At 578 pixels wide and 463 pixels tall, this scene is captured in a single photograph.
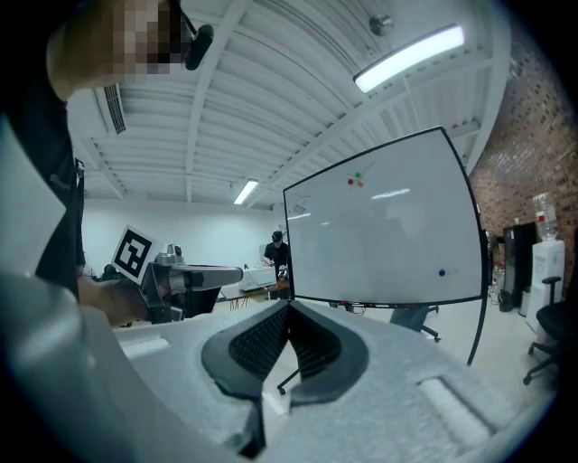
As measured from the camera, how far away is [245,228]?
4.006 metres

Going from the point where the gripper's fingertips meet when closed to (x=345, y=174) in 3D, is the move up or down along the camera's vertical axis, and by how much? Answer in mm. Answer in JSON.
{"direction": "up", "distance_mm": 408}

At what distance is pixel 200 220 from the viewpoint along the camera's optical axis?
3.369 m

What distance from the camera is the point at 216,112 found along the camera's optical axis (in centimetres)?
131.9

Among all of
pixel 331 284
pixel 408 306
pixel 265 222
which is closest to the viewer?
pixel 408 306

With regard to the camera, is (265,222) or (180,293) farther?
(265,222)

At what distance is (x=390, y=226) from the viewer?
61.4cm

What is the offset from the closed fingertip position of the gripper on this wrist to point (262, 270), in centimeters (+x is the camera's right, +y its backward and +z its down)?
(-34.9, -162.2, 46.2)

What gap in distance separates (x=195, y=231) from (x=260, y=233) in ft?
6.186

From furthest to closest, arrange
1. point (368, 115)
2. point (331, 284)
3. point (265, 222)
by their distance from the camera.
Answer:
point (265, 222) → point (368, 115) → point (331, 284)

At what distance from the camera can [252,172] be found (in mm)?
2804

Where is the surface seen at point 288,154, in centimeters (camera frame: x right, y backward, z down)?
(-2.1, -237.0, -145.0)

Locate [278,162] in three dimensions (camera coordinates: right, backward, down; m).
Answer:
(-0.223, -2.585, -1.395)

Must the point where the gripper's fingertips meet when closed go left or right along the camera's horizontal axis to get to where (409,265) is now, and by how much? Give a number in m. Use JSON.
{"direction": "right", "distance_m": 0.597}

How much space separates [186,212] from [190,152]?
2.085 meters

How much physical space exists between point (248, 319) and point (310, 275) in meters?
0.920

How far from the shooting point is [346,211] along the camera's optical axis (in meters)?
0.785

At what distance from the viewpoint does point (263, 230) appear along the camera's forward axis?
429.7 centimetres

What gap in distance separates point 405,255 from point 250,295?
1.563 m

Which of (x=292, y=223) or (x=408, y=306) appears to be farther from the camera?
(x=292, y=223)

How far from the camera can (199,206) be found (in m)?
3.401

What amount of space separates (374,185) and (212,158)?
266.1cm

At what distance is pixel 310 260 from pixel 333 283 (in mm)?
224

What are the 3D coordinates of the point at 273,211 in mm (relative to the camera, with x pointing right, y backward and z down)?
(-558, -4577, -685)

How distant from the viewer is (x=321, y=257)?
2.907 feet

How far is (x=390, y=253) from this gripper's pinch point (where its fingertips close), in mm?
727

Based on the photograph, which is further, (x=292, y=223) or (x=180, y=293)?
(x=292, y=223)
